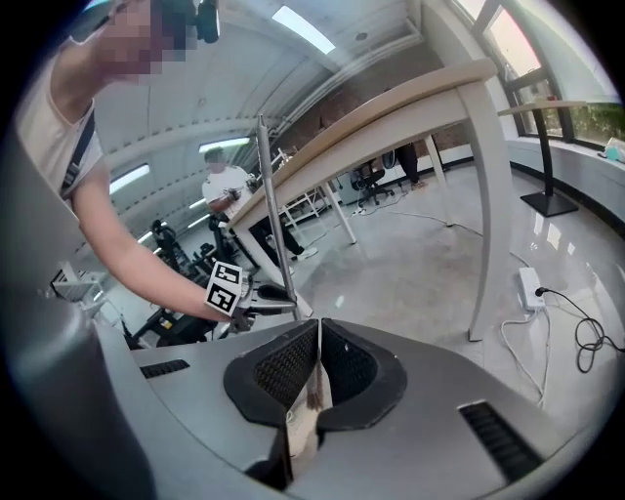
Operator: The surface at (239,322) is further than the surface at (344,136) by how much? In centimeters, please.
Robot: 5.4
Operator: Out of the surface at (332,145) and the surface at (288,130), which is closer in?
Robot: surface at (332,145)
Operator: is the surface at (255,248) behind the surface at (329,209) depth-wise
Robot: No
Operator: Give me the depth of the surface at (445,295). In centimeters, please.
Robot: 54.1
